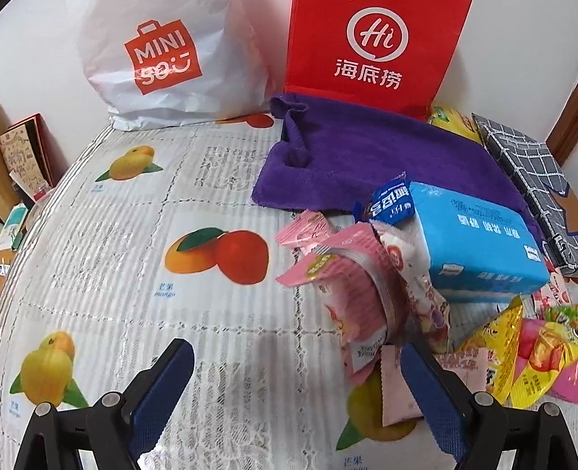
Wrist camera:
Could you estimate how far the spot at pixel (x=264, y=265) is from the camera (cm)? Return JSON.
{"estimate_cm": 20.8}
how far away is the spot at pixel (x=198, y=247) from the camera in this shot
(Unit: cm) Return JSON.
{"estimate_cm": 21.2}
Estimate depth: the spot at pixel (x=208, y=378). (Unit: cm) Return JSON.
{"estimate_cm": 14.7}
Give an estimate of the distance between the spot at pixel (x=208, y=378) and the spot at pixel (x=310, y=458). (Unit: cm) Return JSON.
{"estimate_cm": 7.9}
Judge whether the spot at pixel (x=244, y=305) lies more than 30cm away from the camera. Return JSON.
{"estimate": false}
